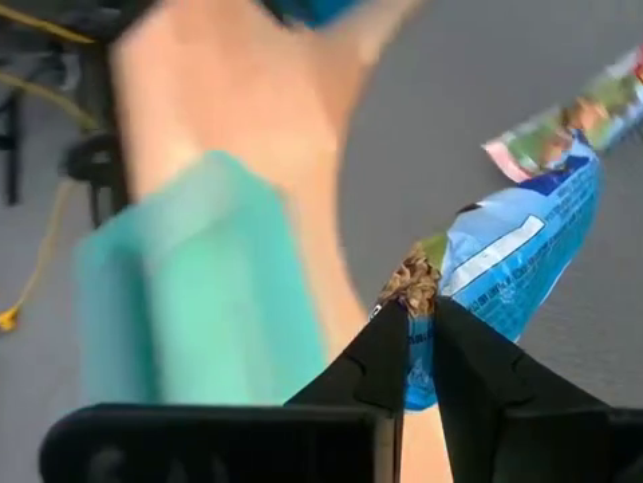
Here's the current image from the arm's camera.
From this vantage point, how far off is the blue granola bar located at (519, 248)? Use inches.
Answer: approximately 4.8 in
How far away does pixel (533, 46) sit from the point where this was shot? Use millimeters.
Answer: approximately 286 mm
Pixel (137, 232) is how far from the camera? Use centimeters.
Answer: approximately 41.3 cm
